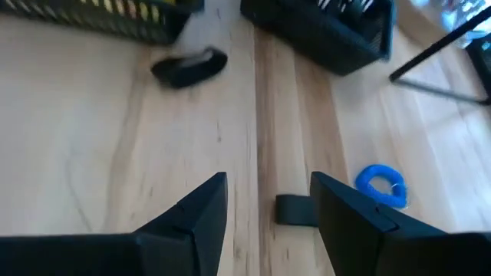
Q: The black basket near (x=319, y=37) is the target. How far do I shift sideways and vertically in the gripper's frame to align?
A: 5.3 cm to the right, 6.2 cm up
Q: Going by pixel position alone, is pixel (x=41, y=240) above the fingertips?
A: no
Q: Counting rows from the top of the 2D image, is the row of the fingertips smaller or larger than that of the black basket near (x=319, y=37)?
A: larger
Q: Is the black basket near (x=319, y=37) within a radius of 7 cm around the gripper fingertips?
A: no
